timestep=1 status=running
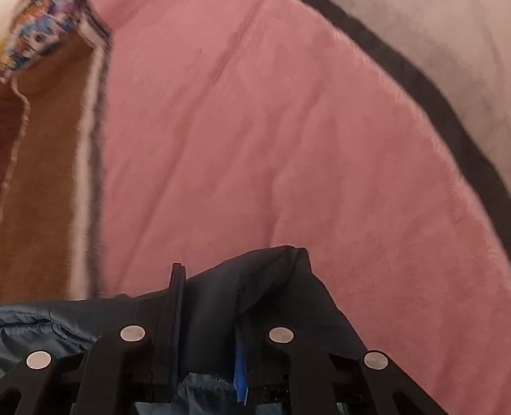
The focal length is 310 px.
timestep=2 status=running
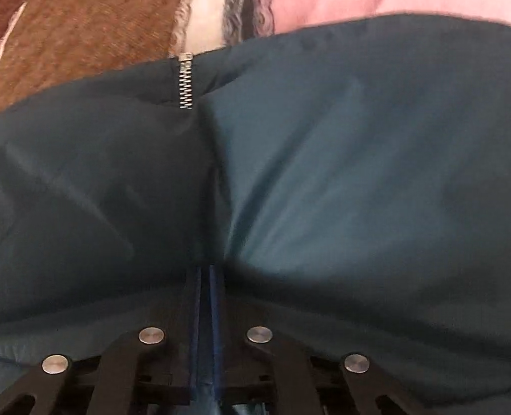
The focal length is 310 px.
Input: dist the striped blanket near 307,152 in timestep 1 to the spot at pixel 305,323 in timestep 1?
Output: 6.4 inches
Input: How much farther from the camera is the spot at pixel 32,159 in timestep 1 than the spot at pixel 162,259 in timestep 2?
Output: 15.5 inches
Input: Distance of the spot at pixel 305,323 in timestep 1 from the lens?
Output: 5.2 inches
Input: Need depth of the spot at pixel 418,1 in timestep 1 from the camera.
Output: 10.9 inches
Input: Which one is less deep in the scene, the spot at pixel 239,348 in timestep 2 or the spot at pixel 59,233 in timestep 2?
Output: The spot at pixel 239,348 in timestep 2
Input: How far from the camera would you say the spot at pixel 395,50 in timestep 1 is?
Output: 10.3 inches
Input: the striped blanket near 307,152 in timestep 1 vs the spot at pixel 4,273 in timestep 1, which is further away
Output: The spot at pixel 4,273 in timestep 1
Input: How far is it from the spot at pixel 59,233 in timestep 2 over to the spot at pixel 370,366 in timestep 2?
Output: 4.6 inches
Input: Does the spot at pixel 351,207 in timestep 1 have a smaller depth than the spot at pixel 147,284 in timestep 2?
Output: No
